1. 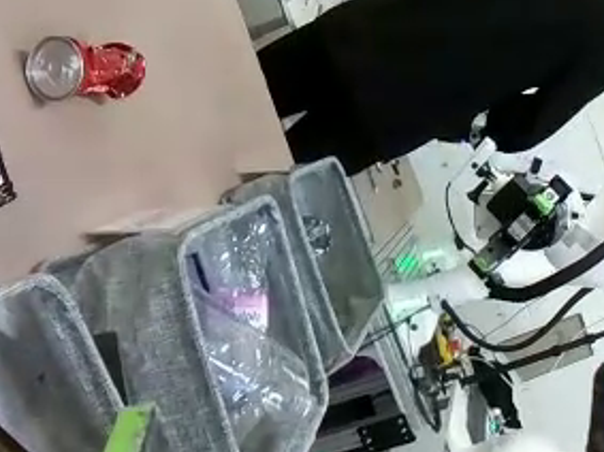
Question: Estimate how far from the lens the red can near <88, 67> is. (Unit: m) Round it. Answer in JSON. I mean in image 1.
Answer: {"answer_m": 0.6}

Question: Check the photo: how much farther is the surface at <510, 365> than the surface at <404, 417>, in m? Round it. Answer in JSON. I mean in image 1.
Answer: {"answer_m": 0.7}

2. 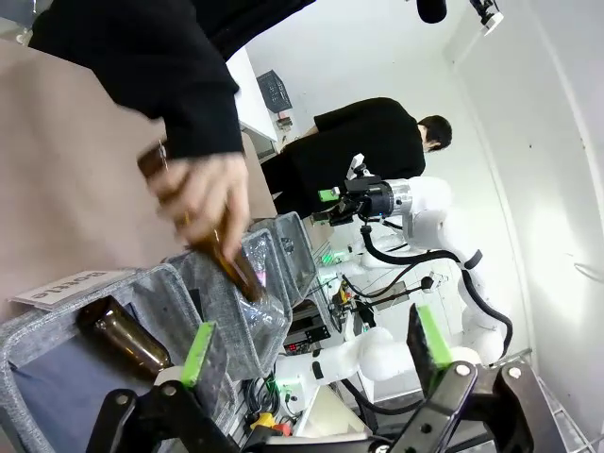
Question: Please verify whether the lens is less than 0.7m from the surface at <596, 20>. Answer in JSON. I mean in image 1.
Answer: {"answer": false}

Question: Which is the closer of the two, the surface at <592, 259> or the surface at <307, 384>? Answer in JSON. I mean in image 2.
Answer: {"answer": "surface at <307, 384>"}

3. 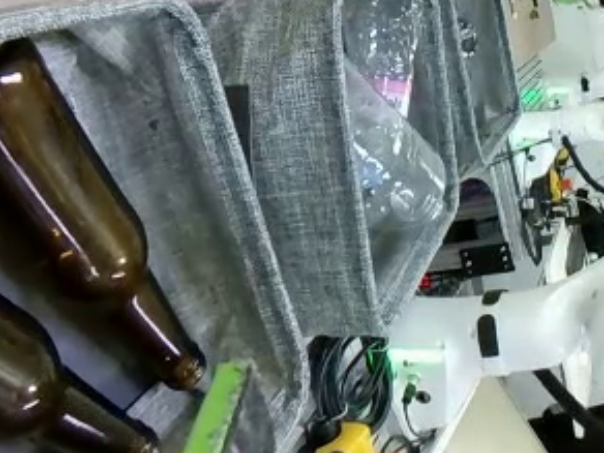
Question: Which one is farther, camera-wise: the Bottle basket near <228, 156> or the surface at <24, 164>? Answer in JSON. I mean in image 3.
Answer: {"answer": "Bottle basket near <228, 156>"}

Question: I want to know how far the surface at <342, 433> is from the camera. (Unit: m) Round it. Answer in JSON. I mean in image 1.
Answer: {"answer_m": 2.3}

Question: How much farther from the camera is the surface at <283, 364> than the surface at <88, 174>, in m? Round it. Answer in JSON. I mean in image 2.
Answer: {"answer_m": 0.6}

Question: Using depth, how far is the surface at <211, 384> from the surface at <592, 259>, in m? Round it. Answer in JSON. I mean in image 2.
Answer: {"answer_m": 2.7}

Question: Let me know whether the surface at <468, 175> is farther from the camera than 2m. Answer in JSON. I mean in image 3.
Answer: {"answer": false}

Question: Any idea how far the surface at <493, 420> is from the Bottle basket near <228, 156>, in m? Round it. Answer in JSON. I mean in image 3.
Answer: {"answer_m": 1.0}

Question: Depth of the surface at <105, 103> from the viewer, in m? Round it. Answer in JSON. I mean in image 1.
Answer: {"answer_m": 0.7}

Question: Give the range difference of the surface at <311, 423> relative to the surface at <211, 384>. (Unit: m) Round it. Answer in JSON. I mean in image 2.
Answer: {"answer_m": 0.9}

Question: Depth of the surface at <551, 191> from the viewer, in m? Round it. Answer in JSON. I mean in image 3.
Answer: {"answer_m": 2.2}

